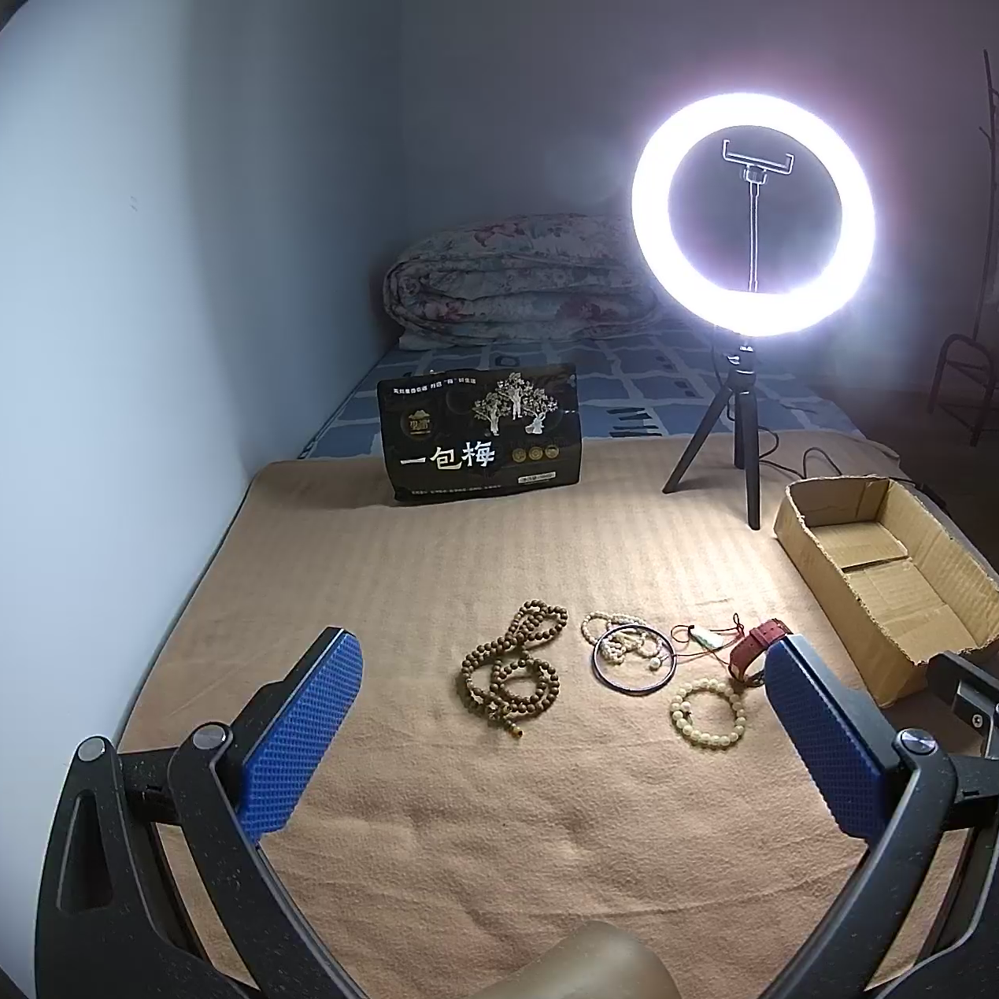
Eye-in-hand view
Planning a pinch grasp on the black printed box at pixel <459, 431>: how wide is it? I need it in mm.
Approx. 151 mm.

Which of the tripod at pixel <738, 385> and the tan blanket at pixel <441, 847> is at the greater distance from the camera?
The tripod.

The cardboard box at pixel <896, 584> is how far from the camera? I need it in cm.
Approx. 42.6 cm.

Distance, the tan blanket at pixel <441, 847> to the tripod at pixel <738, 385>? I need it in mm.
Approx. 522 mm.

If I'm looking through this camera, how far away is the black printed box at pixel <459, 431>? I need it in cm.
Approx. 56.1 cm.

